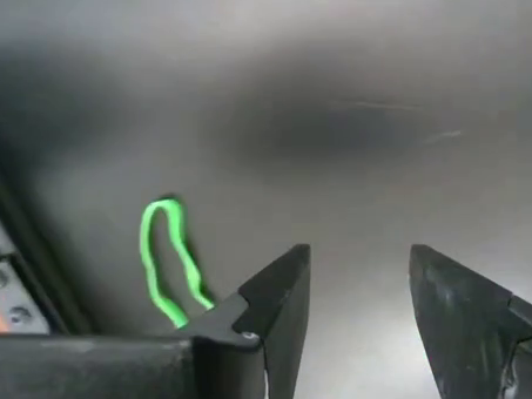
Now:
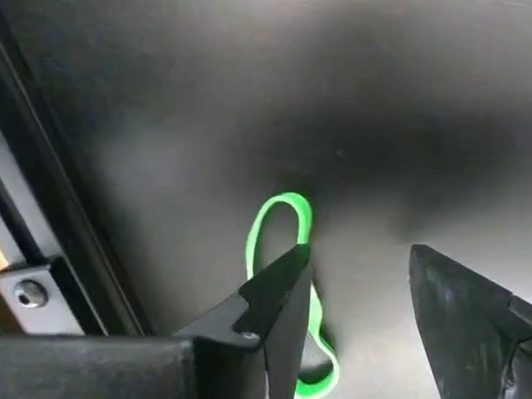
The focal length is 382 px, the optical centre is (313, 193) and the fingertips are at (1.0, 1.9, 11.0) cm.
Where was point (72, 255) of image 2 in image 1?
[23, 251]
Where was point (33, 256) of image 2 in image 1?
out of view
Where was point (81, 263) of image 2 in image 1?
[28, 257]
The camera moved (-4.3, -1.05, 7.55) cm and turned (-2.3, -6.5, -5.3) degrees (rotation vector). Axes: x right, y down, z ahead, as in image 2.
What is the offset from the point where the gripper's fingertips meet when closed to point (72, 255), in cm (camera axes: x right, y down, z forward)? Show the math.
Match in image 1: (23, 251)
Lens distortion: small
Without the rotation = (23, 251) rotated by (2.3, 6.5, 5.3) degrees = (84, 209)
Parallax in y = 209 - 255 = -46 px
Pixels from centre = 209 - 193 = 16 px
Depth = (focal length · move down - pixels from centre · move ahead) / parallax = (382 · (-1.05) - 16 · 7.55) / (-46) = (-401.1 - 120.8) / (-46) = -521.9 / (-46) = 11.3 cm
Right of the camera = (x - centre x) · depth / focal length = (72 - 313) · 11.3 / 382 = -7.1 cm
Down from the camera = (y - centre y) · depth / focal length = (255 - 193) · 11.3 / 382 = 1.8 cm
From the fingertips = (right, down, depth) - fingertips = (-7.1, 1.8, 11.3) - (1.0, 1.9, 11.0) = (-8.1, -0.1, 0.3) cm
Between the fingers? no
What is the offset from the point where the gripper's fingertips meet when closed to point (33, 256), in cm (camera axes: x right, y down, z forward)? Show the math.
Match in image 1: out of view, so can't triangulate
Depth ≈ 11.0 cm
Right of the camera = (x - centre x) · depth / focal length = (33 - 313) · 11.0 / 382 = -8.1 cm
Down from the camera = (y - centre y) · depth / focal length = (256 - 193) · 11.0 / 382 = 1.8 cm
From the fingertips = (right, down, depth) - fingertips = (-8.1, 1.8, 11.0) - (1.0, 1.9, 11.0) = (-9.1, -0.1, 0.0) cm
Between the fingers? no
